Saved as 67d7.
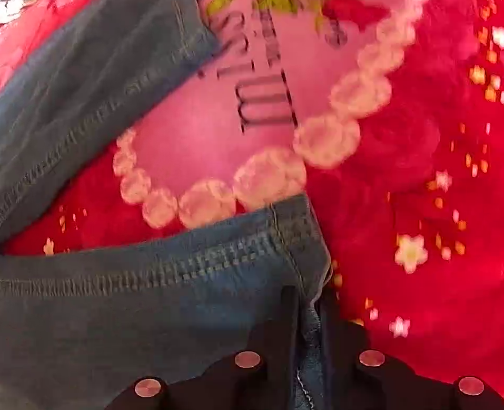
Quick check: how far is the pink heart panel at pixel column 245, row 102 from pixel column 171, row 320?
11.0 centimetres
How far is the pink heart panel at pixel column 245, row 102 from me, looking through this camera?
16.1 centimetres
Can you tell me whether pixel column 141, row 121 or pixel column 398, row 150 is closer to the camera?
pixel column 398, row 150
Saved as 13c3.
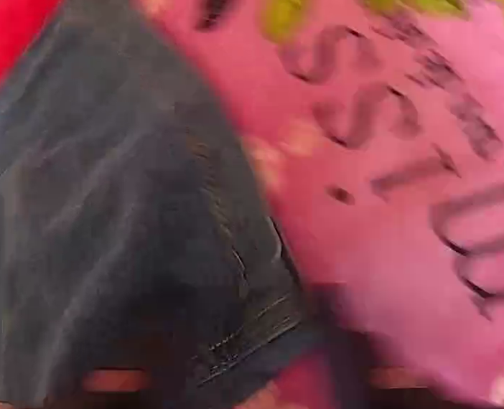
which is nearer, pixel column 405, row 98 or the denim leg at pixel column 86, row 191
pixel column 405, row 98
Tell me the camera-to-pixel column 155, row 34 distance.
16.4 centimetres
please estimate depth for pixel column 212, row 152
13.8 centimetres
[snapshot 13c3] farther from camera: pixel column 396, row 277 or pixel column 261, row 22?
pixel column 261, row 22
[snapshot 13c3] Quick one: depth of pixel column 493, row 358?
9.8 centimetres
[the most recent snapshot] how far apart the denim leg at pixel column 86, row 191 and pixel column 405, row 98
10.8 centimetres
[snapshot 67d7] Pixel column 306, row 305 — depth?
11.7 centimetres
